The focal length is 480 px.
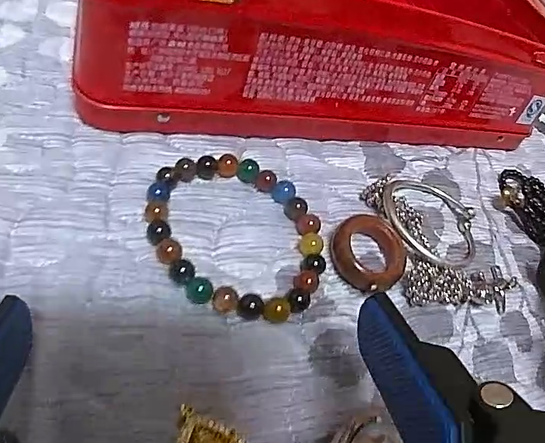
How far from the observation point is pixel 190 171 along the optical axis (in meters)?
0.17

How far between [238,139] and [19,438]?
0.14 metres

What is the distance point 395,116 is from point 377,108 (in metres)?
0.01

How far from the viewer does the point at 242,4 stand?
13.8 cm

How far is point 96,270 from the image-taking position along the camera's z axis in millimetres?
135

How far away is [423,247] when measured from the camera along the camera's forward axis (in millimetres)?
180

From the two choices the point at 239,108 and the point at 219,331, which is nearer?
the point at 219,331

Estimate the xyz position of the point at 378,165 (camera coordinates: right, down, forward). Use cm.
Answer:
(4.7, -2.4, 20.5)

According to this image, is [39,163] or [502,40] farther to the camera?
[502,40]

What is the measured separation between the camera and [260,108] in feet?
0.58

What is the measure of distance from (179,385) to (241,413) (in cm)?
1.9

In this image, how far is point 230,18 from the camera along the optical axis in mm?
142

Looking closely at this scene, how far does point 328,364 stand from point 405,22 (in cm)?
12.1

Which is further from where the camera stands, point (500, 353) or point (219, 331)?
point (500, 353)

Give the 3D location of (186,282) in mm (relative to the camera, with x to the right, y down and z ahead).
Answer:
(-26, 19, 142)

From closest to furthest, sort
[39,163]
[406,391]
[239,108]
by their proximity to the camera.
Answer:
[406,391]
[39,163]
[239,108]

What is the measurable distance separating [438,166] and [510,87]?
54mm

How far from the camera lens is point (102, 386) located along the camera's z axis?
4.56 inches

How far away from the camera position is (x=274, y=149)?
0.628 ft

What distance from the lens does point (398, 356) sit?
100 millimetres

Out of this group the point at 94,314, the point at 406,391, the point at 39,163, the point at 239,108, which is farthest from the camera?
the point at 239,108

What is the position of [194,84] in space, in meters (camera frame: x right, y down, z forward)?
(-0.027, -0.048, 0.160)

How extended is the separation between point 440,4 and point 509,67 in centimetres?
15.0
